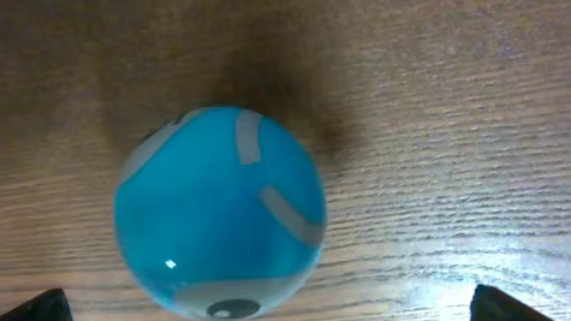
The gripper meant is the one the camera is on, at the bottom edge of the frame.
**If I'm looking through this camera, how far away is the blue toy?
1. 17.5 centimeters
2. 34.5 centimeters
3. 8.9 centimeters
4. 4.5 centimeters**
3

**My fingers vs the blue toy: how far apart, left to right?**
Left: 0.9 centimeters.

